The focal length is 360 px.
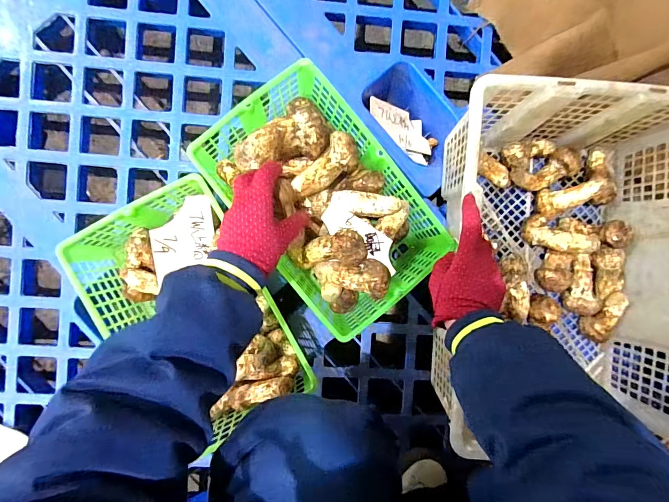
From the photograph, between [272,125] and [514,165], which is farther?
[514,165]

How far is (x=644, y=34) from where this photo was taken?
0.533m

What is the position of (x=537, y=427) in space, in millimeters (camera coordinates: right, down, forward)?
(159, 138, 278)

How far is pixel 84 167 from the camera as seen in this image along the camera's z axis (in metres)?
0.567

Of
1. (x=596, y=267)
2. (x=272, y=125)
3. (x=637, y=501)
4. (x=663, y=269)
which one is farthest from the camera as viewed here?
(x=596, y=267)

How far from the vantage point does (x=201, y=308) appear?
11.84 inches

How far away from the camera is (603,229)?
549 mm

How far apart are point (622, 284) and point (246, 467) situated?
1.974 ft

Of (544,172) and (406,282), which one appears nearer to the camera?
(406,282)

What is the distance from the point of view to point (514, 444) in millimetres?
284

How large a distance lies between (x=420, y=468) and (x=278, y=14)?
0.759 meters

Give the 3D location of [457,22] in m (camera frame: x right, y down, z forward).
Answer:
(0.203, -0.380, 0.589)

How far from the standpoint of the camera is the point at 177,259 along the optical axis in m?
0.507

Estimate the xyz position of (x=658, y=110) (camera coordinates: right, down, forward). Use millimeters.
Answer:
(423, -183, 464)

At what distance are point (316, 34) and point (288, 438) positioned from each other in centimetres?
58.0

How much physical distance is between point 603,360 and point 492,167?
373mm

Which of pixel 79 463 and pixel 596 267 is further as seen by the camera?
pixel 596 267

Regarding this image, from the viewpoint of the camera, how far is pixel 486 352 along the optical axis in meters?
0.341

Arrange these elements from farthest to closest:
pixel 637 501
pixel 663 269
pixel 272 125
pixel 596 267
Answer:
pixel 596 267 > pixel 663 269 > pixel 272 125 > pixel 637 501

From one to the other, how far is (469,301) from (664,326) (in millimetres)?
345

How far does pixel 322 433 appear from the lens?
0.307m

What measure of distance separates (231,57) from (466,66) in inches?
15.36

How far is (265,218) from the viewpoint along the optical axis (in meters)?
0.376
